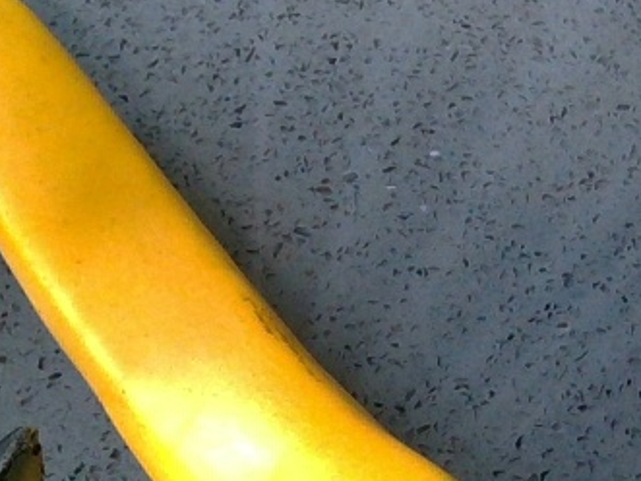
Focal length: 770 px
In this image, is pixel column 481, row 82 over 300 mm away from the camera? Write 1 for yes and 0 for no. 0
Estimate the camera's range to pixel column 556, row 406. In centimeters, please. 17.5 cm.
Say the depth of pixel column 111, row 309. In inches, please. 5.6 in.
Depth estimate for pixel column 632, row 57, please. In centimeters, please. 22.0 cm.
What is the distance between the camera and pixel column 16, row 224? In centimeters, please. 14.9 cm.
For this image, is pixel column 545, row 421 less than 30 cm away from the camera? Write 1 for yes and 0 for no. 1
